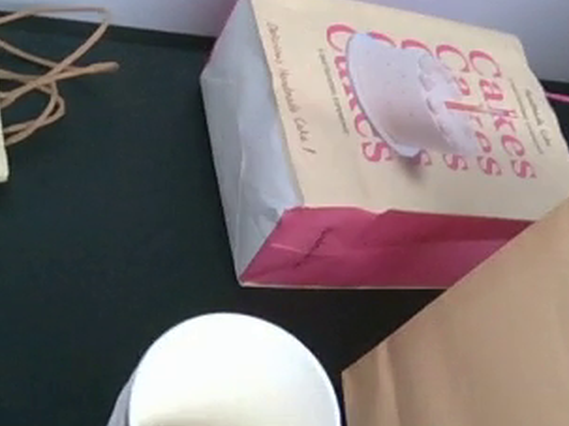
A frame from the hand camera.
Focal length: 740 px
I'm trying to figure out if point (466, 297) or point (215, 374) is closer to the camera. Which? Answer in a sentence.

Between point (466, 297) and point (215, 374), the lens is nearest to point (215, 374).

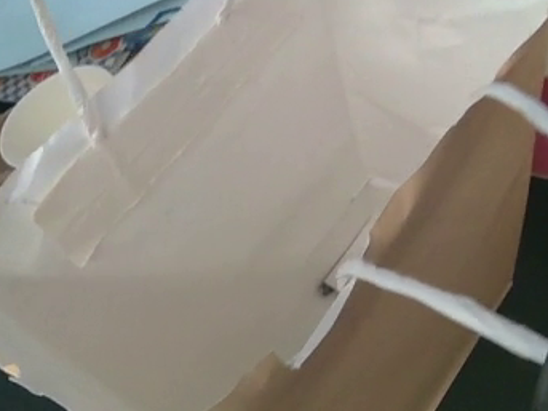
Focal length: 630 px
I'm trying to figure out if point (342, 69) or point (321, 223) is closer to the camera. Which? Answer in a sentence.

Between point (342, 69) and point (321, 223), the lens is nearest to point (342, 69).

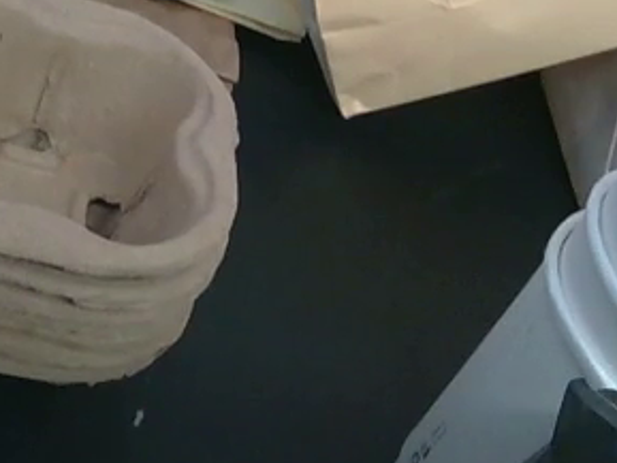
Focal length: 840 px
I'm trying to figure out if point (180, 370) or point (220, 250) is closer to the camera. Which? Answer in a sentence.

Between point (180, 370) and point (220, 250), the lens is nearest to point (220, 250).

